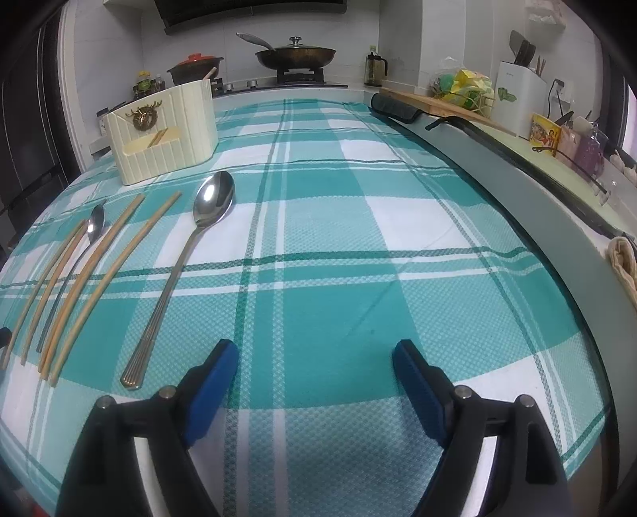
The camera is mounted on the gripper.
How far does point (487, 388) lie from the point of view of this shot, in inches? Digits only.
3.7

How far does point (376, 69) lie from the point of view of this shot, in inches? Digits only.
31.9

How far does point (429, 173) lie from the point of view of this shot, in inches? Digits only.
10.5

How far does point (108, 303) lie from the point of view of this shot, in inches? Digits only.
5.2

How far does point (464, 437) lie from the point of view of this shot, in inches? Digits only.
1.9

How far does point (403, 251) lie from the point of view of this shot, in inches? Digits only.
6.5

